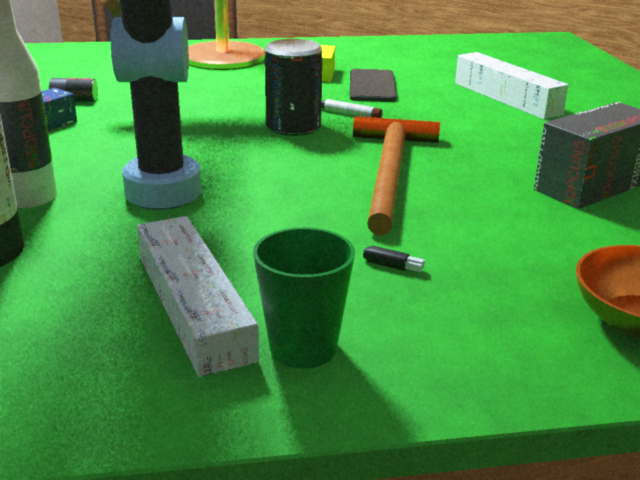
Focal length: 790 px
What's the spatial distance between the can at x=293, y=86 and the spot at x=623, y=125?
39.3 cm
Which is farther out, the marker at x=351, y=109 or the spot at x=387, y=229?
the marker at x=351, y=109
At what distance from the camera does the hammer at x=390, y=161 appear?
88.5 cm
Can you tell me whether the spot at x=623, y=125 or the can at x=293, y=86 is closer to the camera?
the spot at x=623, y=125
I want to know how far the plug at x=392, y=259 is from the camera.
71.8 cm
what's the real distance the plug at x=392, y=259 to the marker at x=351, y=109
41.8 cm
